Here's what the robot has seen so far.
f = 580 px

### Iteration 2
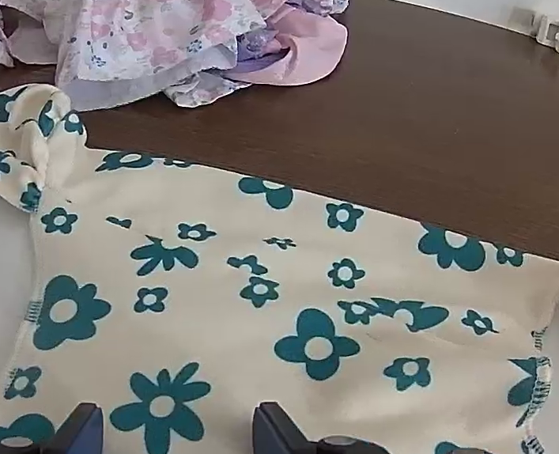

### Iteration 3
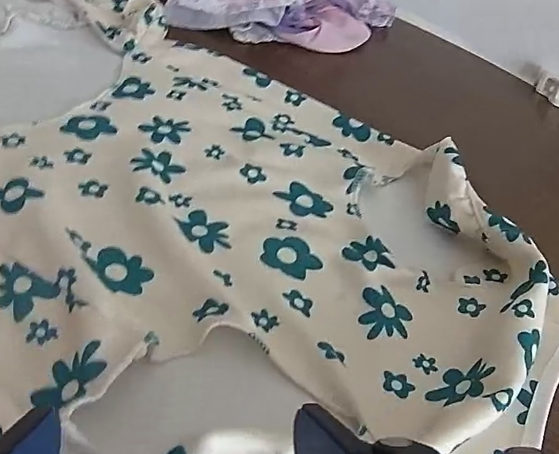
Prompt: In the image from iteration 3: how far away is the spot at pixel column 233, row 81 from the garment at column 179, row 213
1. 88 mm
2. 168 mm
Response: 2

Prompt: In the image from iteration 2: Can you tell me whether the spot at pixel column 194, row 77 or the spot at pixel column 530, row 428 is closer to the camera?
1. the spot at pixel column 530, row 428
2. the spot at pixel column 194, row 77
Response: 1

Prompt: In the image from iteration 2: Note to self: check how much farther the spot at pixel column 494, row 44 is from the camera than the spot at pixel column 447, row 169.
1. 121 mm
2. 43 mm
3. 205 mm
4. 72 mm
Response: 3

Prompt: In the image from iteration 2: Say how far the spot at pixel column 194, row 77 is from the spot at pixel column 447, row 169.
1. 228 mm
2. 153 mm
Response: 2

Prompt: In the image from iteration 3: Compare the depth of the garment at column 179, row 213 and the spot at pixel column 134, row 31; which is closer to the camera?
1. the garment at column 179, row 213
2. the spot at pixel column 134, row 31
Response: 1

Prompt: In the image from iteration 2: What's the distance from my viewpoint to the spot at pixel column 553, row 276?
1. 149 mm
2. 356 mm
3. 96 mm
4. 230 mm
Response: 4

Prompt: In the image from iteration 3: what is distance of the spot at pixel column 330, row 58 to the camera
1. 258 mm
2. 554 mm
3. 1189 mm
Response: 2

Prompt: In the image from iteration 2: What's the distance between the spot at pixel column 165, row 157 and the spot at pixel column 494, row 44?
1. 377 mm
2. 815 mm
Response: 1

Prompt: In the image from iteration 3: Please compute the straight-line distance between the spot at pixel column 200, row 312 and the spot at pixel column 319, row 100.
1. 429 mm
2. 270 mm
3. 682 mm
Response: 2

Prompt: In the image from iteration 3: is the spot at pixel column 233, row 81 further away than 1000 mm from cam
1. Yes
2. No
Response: 2

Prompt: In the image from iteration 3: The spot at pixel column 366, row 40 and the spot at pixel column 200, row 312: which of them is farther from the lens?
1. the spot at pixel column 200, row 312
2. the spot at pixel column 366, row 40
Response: 2

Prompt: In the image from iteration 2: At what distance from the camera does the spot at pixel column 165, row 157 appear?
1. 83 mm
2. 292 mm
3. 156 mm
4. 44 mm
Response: 2

